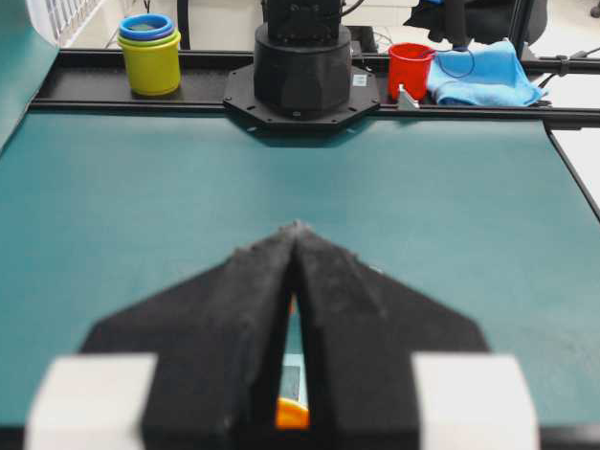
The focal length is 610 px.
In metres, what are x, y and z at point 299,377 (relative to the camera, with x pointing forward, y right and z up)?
(0.459, -0.001, -0.115)

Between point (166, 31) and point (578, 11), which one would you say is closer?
point (166, 31)

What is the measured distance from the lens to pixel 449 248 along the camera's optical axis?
23.51 inches

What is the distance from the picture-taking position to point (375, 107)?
0.811 meters

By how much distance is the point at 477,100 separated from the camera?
0.864 meters

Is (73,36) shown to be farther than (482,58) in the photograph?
Yes

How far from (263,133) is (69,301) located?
0.362 metres

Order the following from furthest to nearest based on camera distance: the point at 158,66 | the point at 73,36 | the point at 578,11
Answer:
the point at 578,11 > the point at 73,36 > the point at 158,66

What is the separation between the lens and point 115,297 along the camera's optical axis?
1.738 ft

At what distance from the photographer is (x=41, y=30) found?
97.7cm

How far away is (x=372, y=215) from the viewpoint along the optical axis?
2.101 ft

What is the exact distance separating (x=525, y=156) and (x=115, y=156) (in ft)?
1.656

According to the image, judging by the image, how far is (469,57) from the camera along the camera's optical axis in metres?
0.902

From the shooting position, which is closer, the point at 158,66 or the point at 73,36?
the point at 158,66

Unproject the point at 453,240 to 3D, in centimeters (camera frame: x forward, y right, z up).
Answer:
(60.6, 15.2, -1.6)

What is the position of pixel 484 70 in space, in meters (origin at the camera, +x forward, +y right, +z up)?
(0.903, 0.273, 0.229)

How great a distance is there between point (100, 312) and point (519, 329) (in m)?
0.350

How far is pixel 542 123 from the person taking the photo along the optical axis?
2.735 ft

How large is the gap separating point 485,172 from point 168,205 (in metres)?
0.368

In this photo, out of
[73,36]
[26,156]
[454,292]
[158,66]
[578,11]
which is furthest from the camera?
[578,11]

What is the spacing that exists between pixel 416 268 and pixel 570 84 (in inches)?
22.36

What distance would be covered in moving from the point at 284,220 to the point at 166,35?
36.3 cm

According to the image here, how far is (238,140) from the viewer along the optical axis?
778 millimetres
